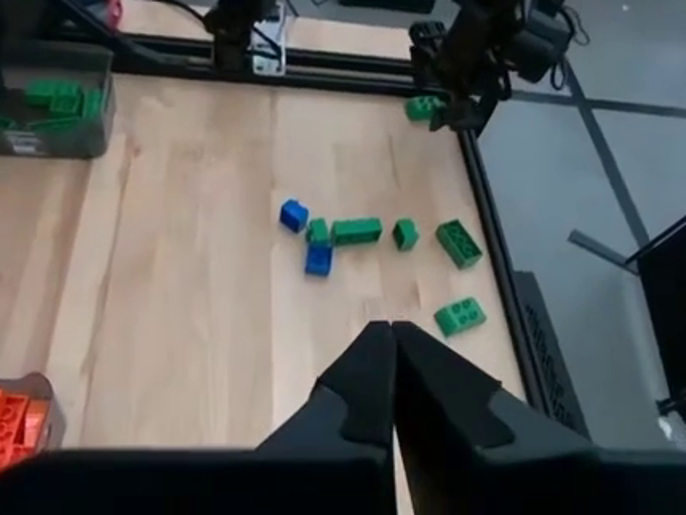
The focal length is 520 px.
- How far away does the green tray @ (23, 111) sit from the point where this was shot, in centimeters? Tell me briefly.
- The distance from the camera to the green tray @ (23, 111) is 68.0 centimeters.
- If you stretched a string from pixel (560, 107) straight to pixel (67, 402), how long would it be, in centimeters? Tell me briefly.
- The straight-line distance between pixel (560, 107) and pixel (67, 402) is 237.9 centimeters.
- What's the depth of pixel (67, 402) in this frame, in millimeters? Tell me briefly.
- From where the picture was taken, pixel (67, 402) is about 528 millimeters away.
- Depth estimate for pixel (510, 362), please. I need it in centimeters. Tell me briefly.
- Relative to the camera, pixel (510, 362) sits at a depth of 63.8 centimeters.
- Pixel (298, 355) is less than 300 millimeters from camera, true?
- no
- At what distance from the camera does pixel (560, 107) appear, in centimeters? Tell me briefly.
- From the lens, pixel (560, 107) is about 235.6 centimeters away.
